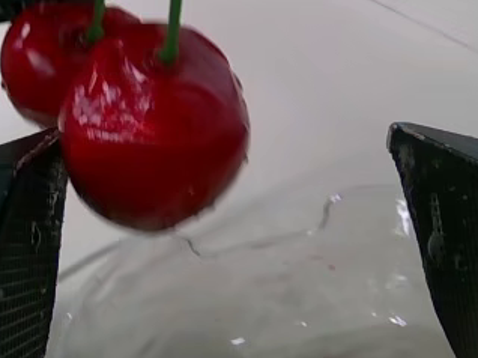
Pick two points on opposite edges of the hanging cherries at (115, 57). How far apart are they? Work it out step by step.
Physical span: about 3.3 cm
Opposite edges: (9, 94), (194, 31)
Span in pixels = sqrt((194 - 9)^2 + (94 - 31)^2) = 195 px
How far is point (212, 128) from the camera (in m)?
0.09
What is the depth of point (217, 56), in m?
0.10
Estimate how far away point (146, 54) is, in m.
0.09
